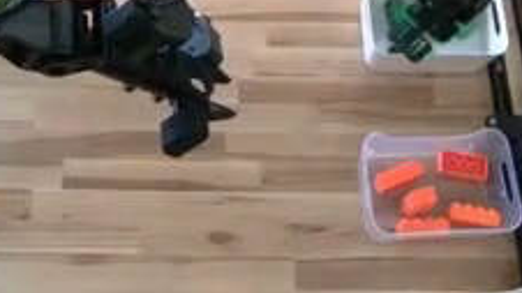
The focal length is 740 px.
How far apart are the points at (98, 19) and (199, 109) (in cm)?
15.5
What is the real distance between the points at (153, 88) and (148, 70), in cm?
3.1
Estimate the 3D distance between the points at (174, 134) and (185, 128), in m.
0.020
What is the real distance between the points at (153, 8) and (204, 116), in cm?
14.9
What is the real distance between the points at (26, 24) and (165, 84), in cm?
17.9
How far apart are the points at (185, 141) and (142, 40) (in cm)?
13.4
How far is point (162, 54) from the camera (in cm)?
83.1
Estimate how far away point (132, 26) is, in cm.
75.0
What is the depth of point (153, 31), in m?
0.738
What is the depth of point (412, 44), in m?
0.951
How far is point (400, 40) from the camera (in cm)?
96.0
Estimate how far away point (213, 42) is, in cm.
81.2
